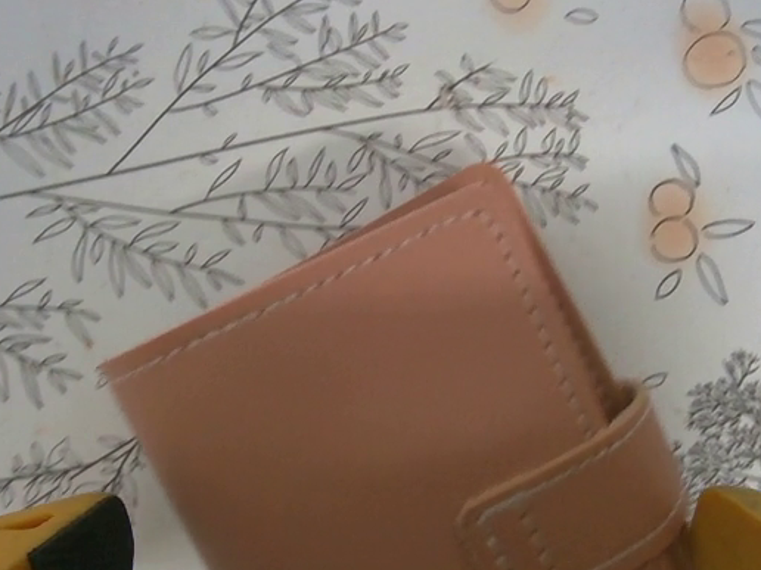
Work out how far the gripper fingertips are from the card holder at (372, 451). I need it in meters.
About 0.016 meters
